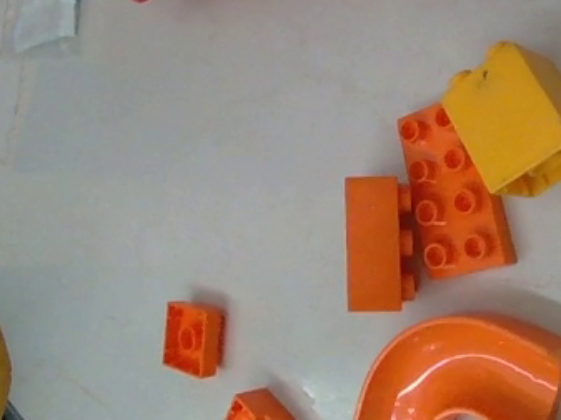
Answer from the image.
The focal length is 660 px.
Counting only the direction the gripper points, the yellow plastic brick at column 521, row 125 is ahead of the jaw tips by 11cm.
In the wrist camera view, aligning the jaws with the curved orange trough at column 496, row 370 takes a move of 6cm right and 10cm down.
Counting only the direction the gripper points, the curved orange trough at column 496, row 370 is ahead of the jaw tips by 9cm.
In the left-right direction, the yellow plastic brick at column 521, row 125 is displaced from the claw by 6cm right.
